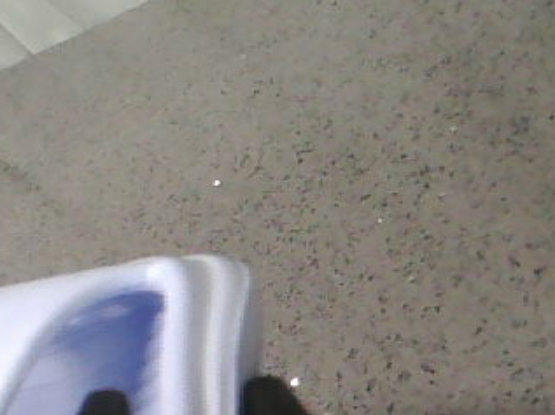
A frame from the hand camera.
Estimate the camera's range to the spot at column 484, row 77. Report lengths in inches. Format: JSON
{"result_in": 15.7}
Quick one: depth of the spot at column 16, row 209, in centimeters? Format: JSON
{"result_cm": 64.4}
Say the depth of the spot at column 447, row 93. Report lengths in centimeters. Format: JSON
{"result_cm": 40.6}
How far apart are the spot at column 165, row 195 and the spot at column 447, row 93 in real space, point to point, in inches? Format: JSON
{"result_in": 7.4}
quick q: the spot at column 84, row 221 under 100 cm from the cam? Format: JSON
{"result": true}
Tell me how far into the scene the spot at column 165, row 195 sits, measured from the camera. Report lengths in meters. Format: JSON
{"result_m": 0.516}
